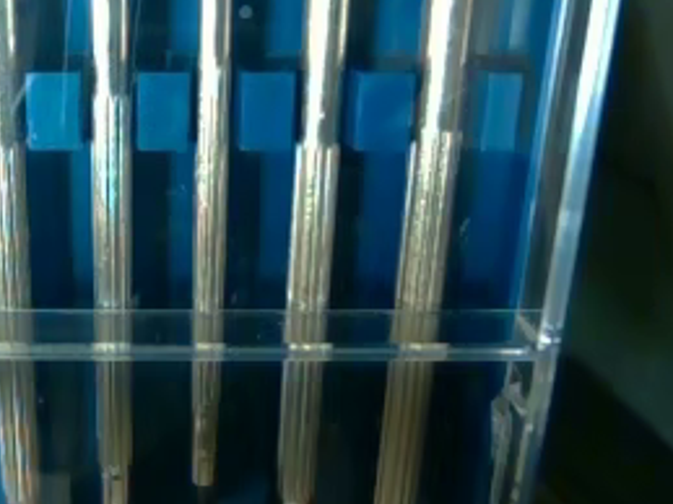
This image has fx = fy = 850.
Is the separation between the point at 203,58 and the camera under 10 cm?
Yes
How far back from the lens is the point at 102,448 (centimeters)? Just the number.
7.5
Compute the norm of the vector from the point at 165,68 to the point at 372,390. Use centimeters. Just the number.
3.4
How far is the point at 372,390 from where the picture was taken (centimeters)? Just the number.
7.9
What's the depth of the point at 165,68 in this frame (centimeters)? Just the number.
6.6
